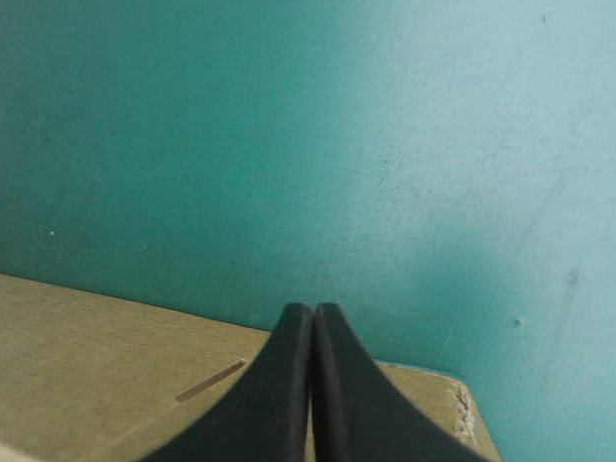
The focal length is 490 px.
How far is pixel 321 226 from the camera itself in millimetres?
305

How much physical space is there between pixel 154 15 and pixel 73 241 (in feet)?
0.563

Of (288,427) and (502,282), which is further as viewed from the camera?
(502,282)

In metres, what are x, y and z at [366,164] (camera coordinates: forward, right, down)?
(0.296, 0.036, -0.041)

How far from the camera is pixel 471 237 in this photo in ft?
0.910

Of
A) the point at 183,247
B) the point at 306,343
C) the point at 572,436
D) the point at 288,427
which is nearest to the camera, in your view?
the point at 288,427

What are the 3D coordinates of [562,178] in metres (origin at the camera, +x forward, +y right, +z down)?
(0.264, 0.136, -0.028)

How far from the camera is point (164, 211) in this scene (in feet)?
1.106

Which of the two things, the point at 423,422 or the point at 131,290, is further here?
the point at 131,290

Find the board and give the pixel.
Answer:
(109,382)

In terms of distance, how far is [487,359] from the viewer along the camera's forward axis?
0.901 ft

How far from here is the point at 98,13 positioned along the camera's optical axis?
355 mm

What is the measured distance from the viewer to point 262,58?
318 mm

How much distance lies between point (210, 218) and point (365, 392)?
0.259 m

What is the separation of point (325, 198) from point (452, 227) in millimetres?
77

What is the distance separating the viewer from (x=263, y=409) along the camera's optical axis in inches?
2.97

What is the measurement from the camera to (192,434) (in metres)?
0.068

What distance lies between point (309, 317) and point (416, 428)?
0.138ft
